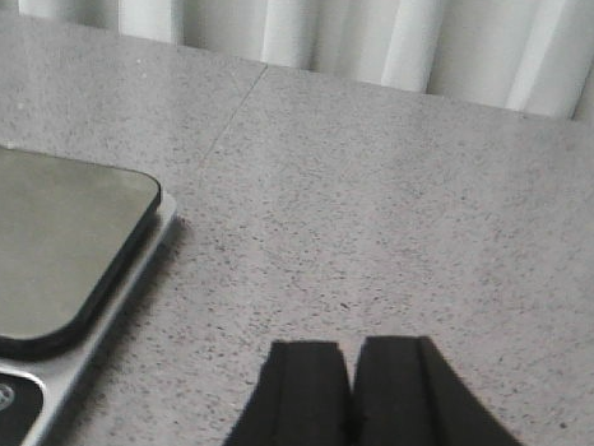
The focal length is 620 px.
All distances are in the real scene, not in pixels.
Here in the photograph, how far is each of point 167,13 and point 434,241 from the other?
43.1cm

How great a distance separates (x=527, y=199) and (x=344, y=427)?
17.14 inches

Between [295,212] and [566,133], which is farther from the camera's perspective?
[566,133]

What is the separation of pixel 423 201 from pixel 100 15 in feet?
1.57

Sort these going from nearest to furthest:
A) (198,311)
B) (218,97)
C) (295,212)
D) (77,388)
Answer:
(77,388), (198,311), (295,212), (218,97)

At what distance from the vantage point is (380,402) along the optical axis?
3.63 inches

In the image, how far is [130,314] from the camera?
34.2 cm

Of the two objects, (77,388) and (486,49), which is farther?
(486,49)

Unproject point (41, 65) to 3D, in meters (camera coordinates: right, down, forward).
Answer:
(-0.237, -0.147, 0.606)

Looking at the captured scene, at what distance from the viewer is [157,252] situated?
15.21 inches

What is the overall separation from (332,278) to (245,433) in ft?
0.98

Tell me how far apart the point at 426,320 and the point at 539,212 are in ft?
0.56

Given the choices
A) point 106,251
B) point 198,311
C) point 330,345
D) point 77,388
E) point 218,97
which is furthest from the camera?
point 218,97

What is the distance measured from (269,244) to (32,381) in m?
0.17

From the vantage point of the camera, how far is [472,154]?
21.20 inches

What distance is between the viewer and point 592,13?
1.896 ft

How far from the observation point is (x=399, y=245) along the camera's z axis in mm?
415

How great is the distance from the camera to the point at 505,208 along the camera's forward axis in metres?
0.47

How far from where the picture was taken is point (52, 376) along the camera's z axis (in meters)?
0.28

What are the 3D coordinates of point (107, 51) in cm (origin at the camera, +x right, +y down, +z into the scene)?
(-19.0, -17.4, 65.1)

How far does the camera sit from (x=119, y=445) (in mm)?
275

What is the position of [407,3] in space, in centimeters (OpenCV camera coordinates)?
(10.8, -21.5, 60.4)

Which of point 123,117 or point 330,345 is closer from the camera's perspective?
point 330,345
